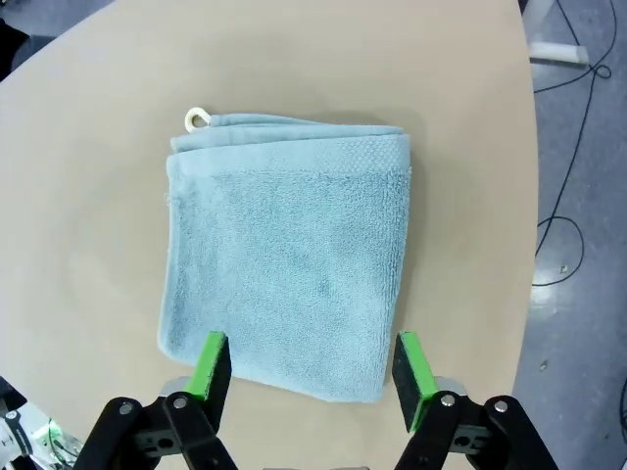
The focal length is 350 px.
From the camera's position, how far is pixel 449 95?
0.202 meters

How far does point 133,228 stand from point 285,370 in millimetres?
190

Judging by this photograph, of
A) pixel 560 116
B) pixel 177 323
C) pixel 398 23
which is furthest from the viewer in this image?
pixel 560 116

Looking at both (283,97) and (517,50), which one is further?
(283,97)

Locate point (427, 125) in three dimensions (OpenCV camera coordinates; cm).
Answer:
(7.1, -7.4, 20.9)

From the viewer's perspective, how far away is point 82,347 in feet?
1.183

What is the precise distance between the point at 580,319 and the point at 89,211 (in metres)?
1.318

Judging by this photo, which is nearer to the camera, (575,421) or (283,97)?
(283,97)

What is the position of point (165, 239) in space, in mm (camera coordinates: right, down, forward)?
(-129, -3, 288)

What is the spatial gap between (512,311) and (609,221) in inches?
41.56

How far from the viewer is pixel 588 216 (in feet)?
2.913

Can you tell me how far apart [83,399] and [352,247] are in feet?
1.438

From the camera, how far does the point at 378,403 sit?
0.800 feet

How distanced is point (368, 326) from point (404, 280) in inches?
1.54

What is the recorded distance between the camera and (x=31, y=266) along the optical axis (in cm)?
38.6

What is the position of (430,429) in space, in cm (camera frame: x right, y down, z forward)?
(3.1, 5.0, 8.3)

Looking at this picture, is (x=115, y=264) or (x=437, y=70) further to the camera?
(x=115, y=264)

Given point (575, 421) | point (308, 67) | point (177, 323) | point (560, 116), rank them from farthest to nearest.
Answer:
1. point (575, 421)
2. point (560, 116)
3. point (177, 323)
4. point (308, 67)

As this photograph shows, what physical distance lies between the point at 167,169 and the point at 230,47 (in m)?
0.109

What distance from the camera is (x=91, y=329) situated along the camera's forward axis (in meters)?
0.347

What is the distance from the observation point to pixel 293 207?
0.723 feet

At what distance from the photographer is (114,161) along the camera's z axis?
0.300 metres

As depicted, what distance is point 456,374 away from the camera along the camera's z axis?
22.3 cm
